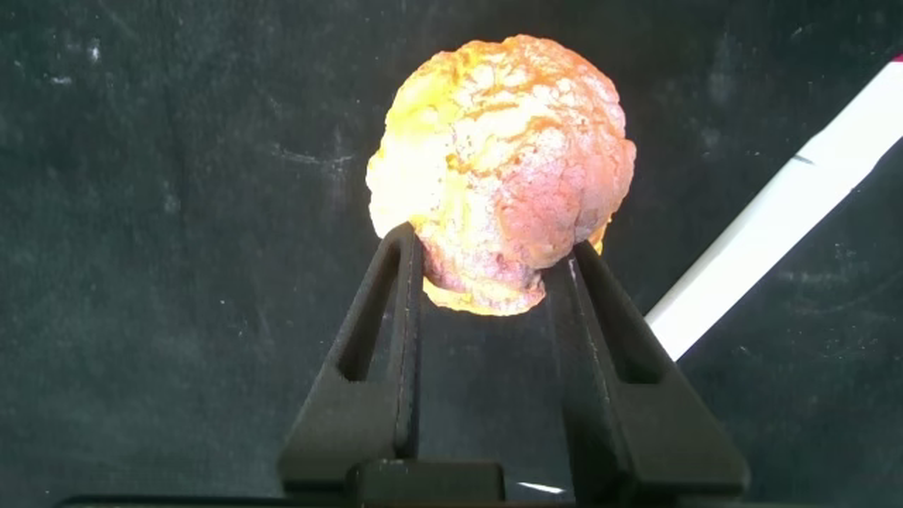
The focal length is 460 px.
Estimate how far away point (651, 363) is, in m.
0.081
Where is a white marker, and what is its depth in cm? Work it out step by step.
Position in the image: (828, 167)
Opposite edges: (766, 186), (809, 229)
Size in pixels = sqrt((809 - 766)^2 + (229 - 186)^2) = 61 px
Actual size: about 1.8 cm
Distance = focal length * actual size / size in pixels = 460 * 1.8 / 61 = 13.6 cm
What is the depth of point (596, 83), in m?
0.107
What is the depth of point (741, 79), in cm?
13.3
